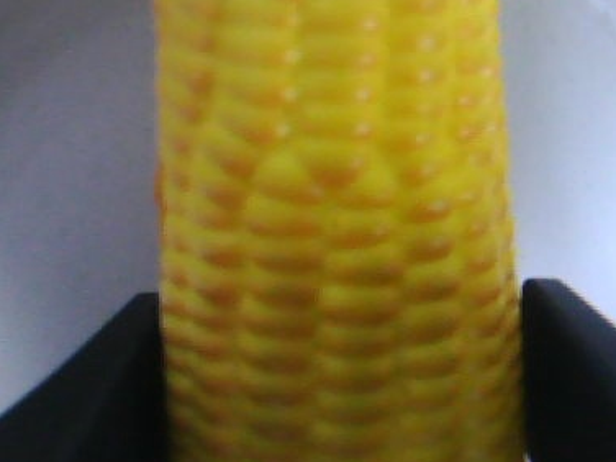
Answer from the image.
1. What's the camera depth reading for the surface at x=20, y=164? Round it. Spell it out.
Fourteen centimetres
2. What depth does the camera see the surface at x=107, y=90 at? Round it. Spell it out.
Thirteen centimetres
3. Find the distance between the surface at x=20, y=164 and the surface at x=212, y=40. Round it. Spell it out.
Six centimetres
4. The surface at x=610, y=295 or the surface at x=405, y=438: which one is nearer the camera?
The surface at x=405, y=438
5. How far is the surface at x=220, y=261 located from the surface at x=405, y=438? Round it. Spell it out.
Three centimetres
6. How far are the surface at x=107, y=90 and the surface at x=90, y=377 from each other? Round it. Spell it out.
Six centimetres
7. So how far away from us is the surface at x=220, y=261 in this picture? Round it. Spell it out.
Nine centimetres
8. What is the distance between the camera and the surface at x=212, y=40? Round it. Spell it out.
Nine centimetres
